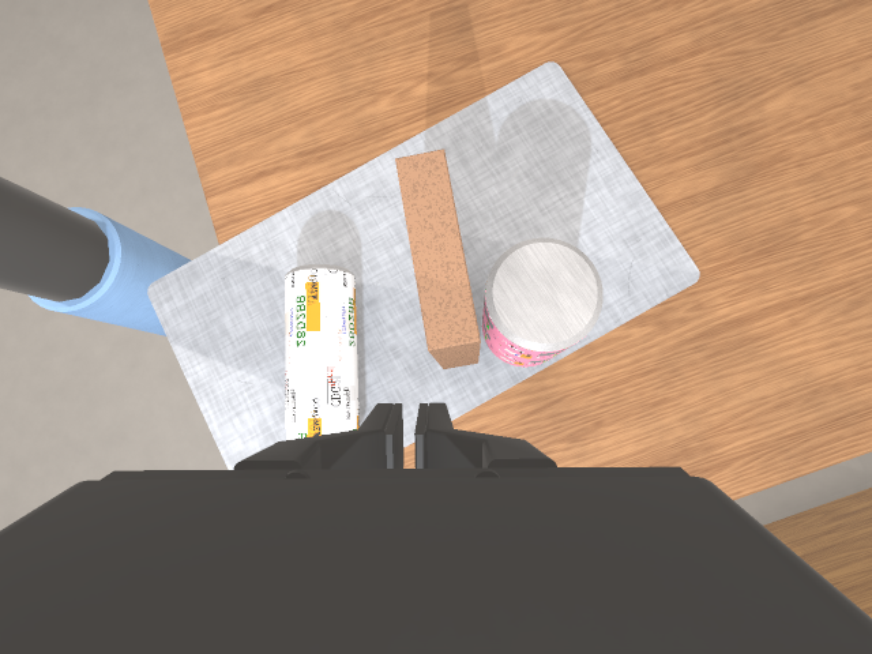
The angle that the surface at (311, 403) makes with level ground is 1°.
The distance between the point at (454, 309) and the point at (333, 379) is 13.3 cm.
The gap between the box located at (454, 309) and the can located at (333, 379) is 5.4 cm.
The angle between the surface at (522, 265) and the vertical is 90°.
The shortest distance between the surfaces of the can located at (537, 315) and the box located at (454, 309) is 0.8 cm.
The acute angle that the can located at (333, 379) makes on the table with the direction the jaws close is 88°.
